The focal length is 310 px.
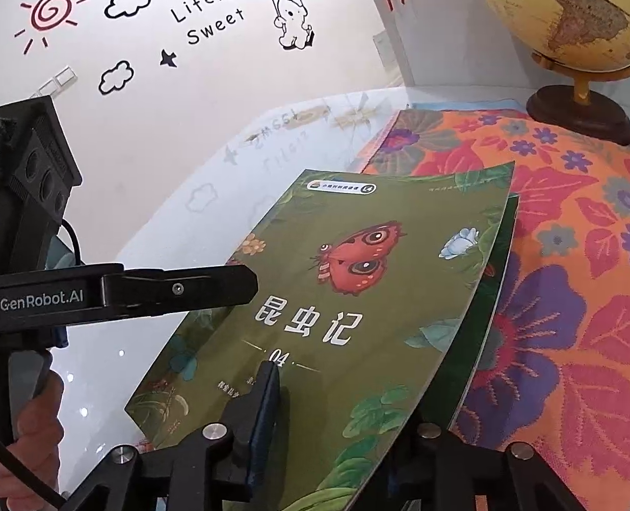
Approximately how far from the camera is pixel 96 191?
101.6 cm

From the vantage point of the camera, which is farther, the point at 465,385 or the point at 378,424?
the point at 465,385

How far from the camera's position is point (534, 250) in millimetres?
149

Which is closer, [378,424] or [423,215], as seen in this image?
[378,424]

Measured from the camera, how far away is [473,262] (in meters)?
0.115

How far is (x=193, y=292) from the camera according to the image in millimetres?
125

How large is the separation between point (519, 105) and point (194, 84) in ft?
4.590

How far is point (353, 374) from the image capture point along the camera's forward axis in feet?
0.343

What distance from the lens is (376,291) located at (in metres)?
0.133

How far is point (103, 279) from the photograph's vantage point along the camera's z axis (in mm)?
84

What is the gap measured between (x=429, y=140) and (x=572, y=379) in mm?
232

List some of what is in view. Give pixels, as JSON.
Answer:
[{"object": "floral cloth", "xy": [595, 287]}]

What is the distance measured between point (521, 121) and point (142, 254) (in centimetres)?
47.9

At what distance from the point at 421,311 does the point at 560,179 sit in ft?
0.569

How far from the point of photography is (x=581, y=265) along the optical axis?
129mm

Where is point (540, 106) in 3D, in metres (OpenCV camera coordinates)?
(0.241, -0.172, 0.248)

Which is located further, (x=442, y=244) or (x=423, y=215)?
(x=423, y=215)

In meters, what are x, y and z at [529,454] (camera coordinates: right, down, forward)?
(0.056, 0.049, 0.054)
